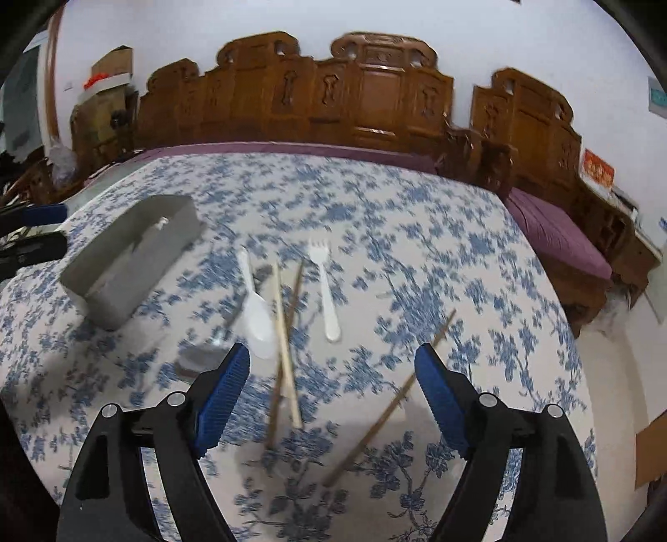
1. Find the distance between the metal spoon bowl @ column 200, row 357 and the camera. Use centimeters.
19.4 centimeters
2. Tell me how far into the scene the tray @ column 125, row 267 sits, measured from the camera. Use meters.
0.204 meters
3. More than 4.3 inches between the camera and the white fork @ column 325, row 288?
yes
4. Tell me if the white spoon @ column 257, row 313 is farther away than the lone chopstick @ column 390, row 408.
yes
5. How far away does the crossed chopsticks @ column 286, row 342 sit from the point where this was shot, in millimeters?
211 millimeters
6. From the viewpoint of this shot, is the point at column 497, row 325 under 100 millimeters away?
no
